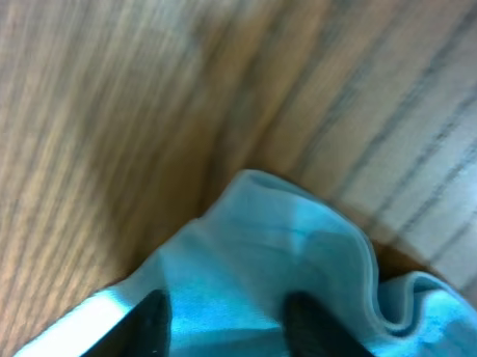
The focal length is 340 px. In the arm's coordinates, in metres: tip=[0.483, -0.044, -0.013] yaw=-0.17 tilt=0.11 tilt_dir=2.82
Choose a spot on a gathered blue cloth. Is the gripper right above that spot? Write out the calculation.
Gathered blue cloth: at (270, 245)
Spot straight below the gripper: (227, 309)
Gap right in the picture ≈ 0.010 m
Gap up in the picture ≈ 0.022 m
Picture right, in the arm's axes = (cos(yaw), sin(yaw)) = (cos(-0.17), sin(-0.17)) = (0.986, -0.169)
Picture up, in the arm's axes = (-sin(yaw), cos(yaw)) = (0.169, 0.986)
Move = gap right · picture right + gap up · picture up = 0.010 · (0.986, -0.169) + 0.022 · (0.169, 0.986) = (0.014, 0.020) m
Target = tip + move = (0.483, -0.044) + (0.014, 0.020) = (0.497, -0.024) m
Distance to move = √(0.014² + 0.020²) = 0.024 m
Lined up (within 0.02 m)? 0.024 ≥ 0.02, so no
